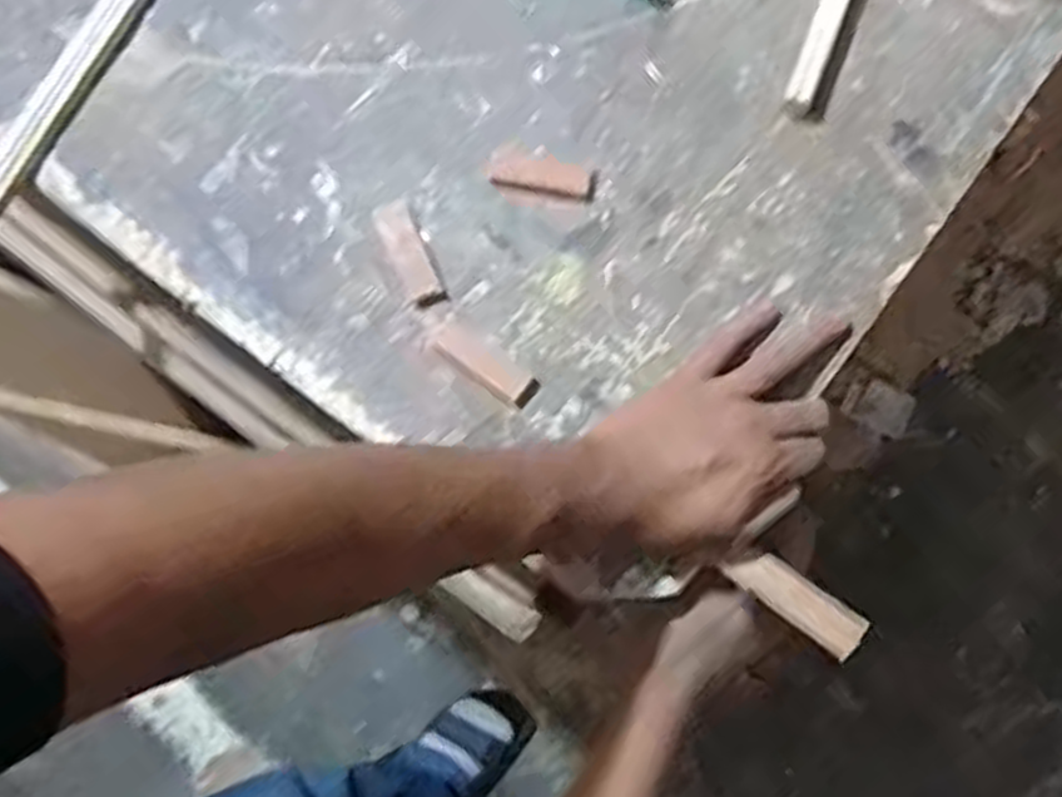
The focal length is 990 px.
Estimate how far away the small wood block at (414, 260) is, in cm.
53.2
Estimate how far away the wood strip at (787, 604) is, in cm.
48.6
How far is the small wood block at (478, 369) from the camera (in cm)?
51.5
